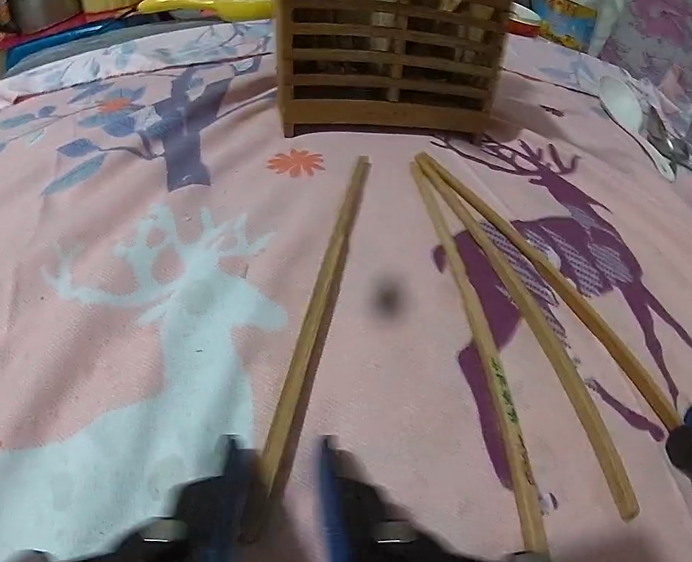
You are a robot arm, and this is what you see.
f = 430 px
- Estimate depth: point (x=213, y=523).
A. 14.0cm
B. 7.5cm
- B
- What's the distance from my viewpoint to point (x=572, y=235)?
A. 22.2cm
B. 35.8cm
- A
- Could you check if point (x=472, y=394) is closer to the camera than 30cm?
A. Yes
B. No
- A
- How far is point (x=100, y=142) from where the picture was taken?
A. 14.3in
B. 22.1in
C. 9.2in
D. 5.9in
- C
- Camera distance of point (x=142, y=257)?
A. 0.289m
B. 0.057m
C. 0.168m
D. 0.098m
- C
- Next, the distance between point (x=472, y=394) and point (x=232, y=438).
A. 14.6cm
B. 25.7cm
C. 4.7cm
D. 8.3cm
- D
